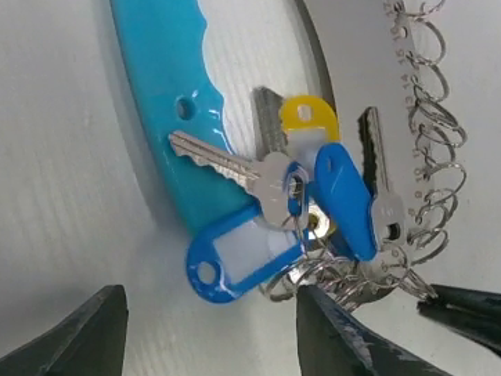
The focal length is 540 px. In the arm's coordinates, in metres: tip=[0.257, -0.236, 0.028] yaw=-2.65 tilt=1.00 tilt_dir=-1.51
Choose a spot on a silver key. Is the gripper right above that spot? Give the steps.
Silver key: at (389, 213)
Where the gripper would land: (189, 292)
Offset right in the picture ≈ 0.087 m
Offset up in the picture ≈ 0.024 m
Picture right, in the arm's axes = (cos(yaw), sin(yaw)) = (cos(-2.65), sin(-2.65)) = (-0.882, -0.472)
Picture up, in the arm's axes = (-sin(yaw), cos(yaw)) = (0.472, -0.882)
Move = offset right × picture right + offset up × picture up = 0.087 × (-0.882, -0.472) + 0.024 × (0.472, -0.882) = (-0.065, -0.062) m
Goal = tip + move = (0.257, -0.236) + (-0.065, -0.062) = (0.192, -0.298) m
Distance to move = √((-0.065)² + (-0.062)²) = 0.090 m
Lined up (within 0.02 m)? 0.090 ≥ 0.02, so no
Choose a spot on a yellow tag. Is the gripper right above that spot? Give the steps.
Yellow tag: at (306, 111)
Where the gripper would land: (189, 292)
Offset right in the picture ≈ 0.048 m
Offset up in the picture ≈ 0.060 m
Picture right, in the arm's axes = (cos(yaw), sin(yaw)) = (cos(-2.65), sin(-2.65)) = (-0.882, -0.472)
Picture up, in the arm's axes = (-sin(yaw), cos(yaw)) = (0.472, -0.882)
Move = offset right × picture right + offset up × picture up = 0.048 × (-0.882, -0.472) + 0.060 × (0.472, -0.882) = (-0.014, -0.076) m
Goal = tip + move = (0.257, -0.236) + (-0.014, -0.076) = (0.243, -0.312) m
Distance to move = √((-0.014)² + (-0.076)²) = 0.077 m
Lined up (within 0.02 m)? 0.077 ≥ 0.02, so no
